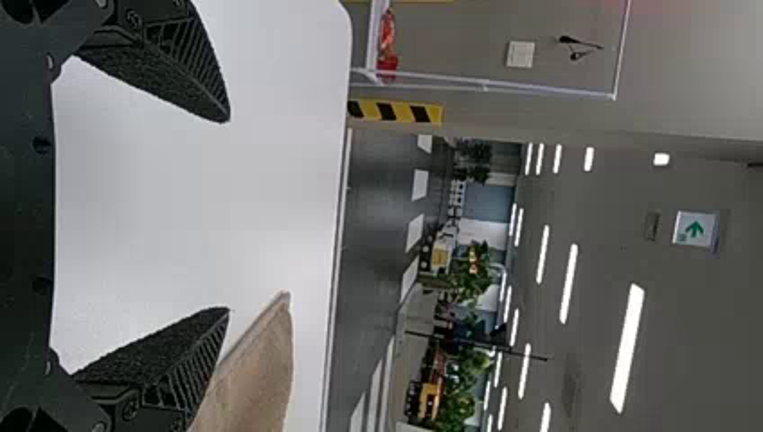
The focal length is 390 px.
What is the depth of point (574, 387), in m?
5.23
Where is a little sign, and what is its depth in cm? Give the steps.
Pixel: (695, 231)
Edge pixels: (693, 246), (697, 214)
Span in pixels = sqrt((697 - 693)^2 + (246 - 214)^2) = 32 px
Actual span: about 22.3 cm
Depth = focal length * actual span / span in pixels = 390 * 22.3 / 32 = 271.8 cm
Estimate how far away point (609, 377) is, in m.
4.19
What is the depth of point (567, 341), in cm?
589.4
